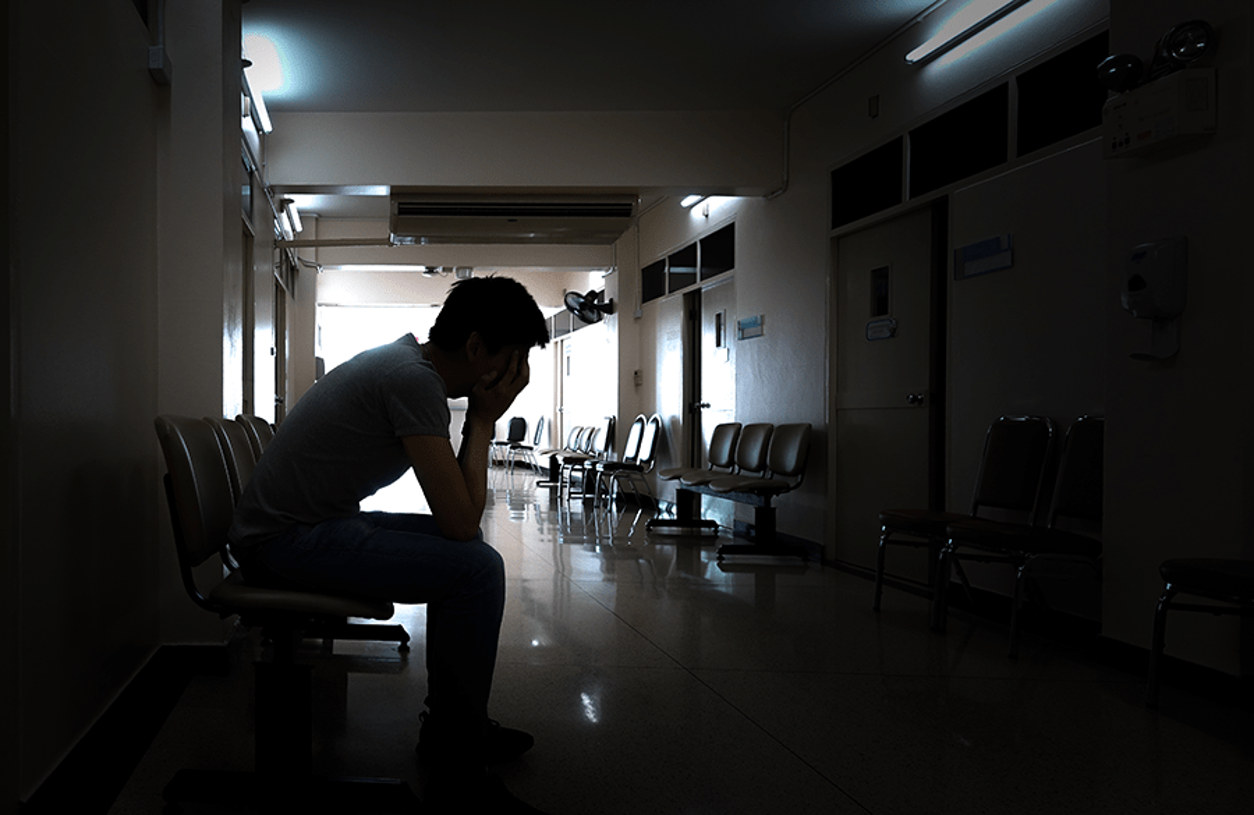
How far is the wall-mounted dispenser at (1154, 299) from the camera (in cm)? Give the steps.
Edges: (1158, 239), (1153, 362)
True size ≈ 38.1 cm
Apparent size = √((1158 − 1153)² + (362 − 239)²) = 123 px
Focal length ≈ 870 px
Depth = focal length × true size ÷ apparent size = 870 × 38.1 ÷ 123 = 269.5 cm
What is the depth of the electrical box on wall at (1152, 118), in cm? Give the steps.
Edges: (1101, 127), (1216, 98)
True size ≈ 36.2 cm
Apparent size = √((1216 − 1101)² + (127 − 98)²) = 119 px
Depth = focal length × true size ÷ apparent size = 870 × 36.2 ÷ 119 = 264.7 cm
